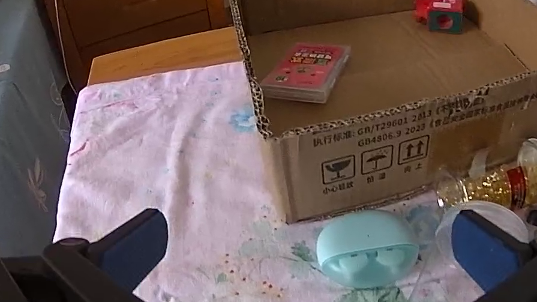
[request] Please compute the straight-line distance between the teal case at [363, 250] and the cardboard box at [356, 158]. Give it in metres.
[reply] 0.048 meters
[request] Not the length, the width: how wide is the teal case at [363, 250]? Give it in metres.
[reply] 0.052 meters
[request] What's the depth of the teal case at [363, 250] in this frame? Give it in metres.
[reply] 0.210 meters
[request] Tell me the distance from the viewpoint to the cardboard box at [356, 158]. Give it in metres.
[reply] 0.225 meters
